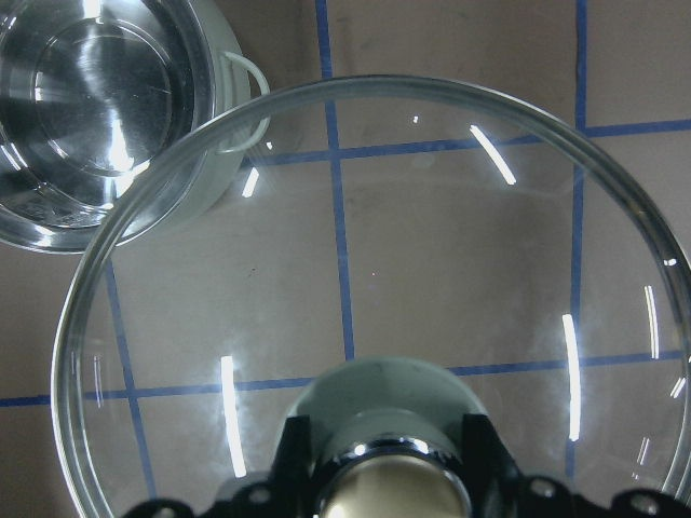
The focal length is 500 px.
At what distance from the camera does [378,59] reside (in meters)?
0.468

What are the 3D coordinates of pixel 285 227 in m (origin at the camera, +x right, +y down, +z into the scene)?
(-0.067, -0.029, 0.503)

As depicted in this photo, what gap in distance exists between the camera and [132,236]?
1.238ft

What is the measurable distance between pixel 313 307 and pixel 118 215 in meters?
0.348

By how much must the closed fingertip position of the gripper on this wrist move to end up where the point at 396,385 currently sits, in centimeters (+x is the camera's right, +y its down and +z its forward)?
(0.4, -1.8, 0.3)

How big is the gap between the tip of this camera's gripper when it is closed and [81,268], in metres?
0.125

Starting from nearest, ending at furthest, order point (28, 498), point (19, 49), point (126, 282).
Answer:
point (19, 49) < point (126, 282) < point (28, 498)

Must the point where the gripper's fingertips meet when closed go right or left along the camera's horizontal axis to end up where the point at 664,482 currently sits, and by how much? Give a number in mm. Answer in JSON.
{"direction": "right", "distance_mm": 119}

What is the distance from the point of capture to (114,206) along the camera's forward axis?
0.602 ft

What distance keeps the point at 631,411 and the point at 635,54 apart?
0.367m

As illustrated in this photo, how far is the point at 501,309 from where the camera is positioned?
519 millimetres

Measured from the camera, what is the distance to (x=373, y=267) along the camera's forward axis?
20.12 inches

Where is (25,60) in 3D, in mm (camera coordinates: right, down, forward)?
(-283, -169, 429)

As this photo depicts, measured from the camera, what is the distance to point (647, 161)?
486mm

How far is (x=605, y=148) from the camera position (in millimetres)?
484

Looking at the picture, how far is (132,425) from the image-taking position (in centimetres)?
55.3

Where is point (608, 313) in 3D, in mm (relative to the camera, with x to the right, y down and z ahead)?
(267, 60, 519)

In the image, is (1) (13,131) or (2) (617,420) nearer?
(1) (13,131)

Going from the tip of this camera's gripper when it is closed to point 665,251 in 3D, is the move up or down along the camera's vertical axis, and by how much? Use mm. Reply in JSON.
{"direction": "up", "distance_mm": 61}

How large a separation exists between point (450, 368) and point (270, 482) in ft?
1.456

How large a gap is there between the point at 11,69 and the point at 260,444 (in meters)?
0.436

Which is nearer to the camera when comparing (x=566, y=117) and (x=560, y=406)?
(x=566, y=117)

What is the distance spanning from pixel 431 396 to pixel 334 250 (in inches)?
13.94

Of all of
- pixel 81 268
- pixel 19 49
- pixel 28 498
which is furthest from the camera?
pixel 28 498

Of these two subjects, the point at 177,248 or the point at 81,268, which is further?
the point at 177,248

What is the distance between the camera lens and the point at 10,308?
524 mm

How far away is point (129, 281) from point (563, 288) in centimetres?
44.9
